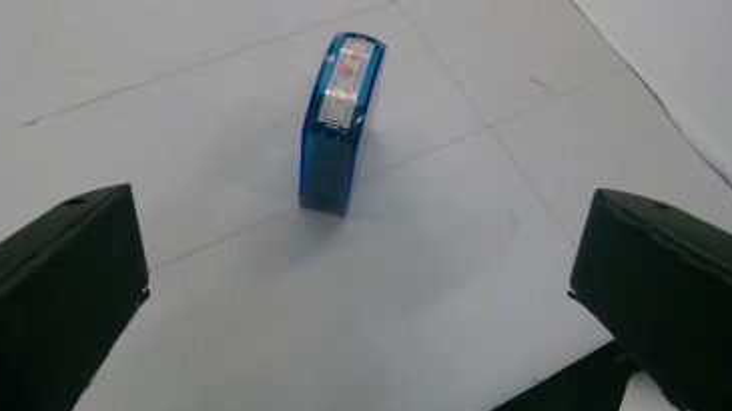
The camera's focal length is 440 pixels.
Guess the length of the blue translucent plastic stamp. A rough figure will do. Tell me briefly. The span of the blue translucent plastic stamp along its longest direction is 7 centimetres.
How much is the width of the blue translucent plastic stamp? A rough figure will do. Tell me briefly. To fit around the blue translucent plastic stamp, the fingers should spread 2 centimetres.
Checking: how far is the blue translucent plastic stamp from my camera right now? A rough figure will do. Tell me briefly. From the viewpoint of this photo, the blue translucent plastic stamp is 14 centimetres away.
